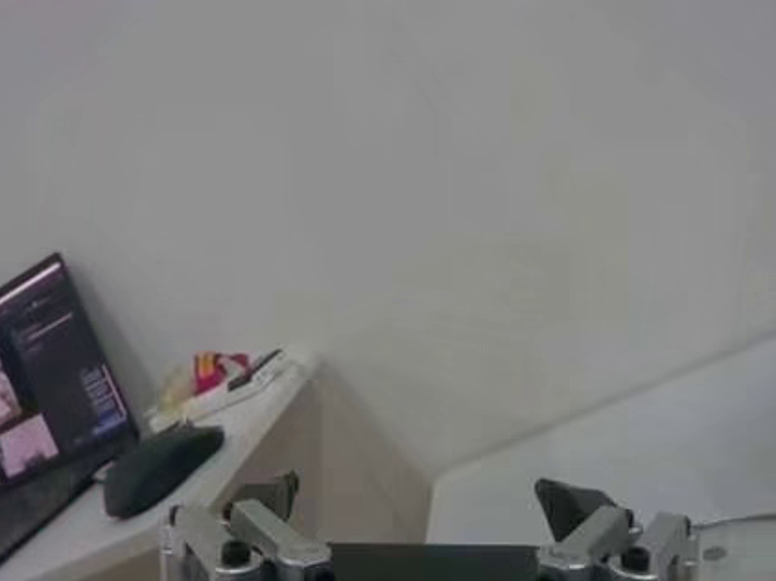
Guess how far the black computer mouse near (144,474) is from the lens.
The camera sees the black computer mouse near (144,474) at a depth of 18.0 inches.

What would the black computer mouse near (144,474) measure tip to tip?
The estimated length of the black computer mouse near (144,474) is 3.5 inches.

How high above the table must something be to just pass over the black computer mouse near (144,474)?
The top of the black computer mouse near (144,474) is 9.6 inches above the table.

